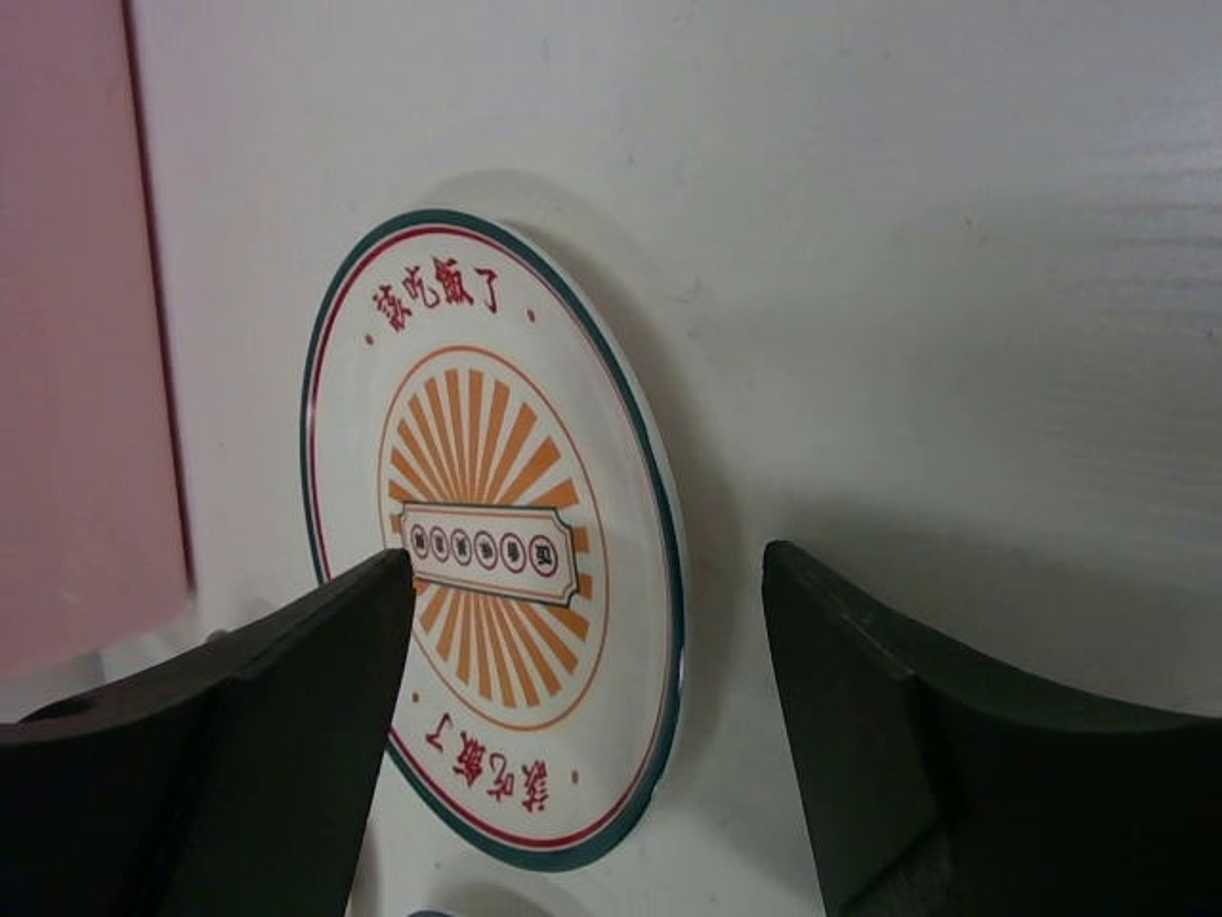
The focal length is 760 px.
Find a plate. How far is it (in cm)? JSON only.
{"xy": [482, 434], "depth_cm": 20.8}
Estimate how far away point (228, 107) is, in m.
0.312
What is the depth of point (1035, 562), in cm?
11.7
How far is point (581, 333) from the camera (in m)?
0.161
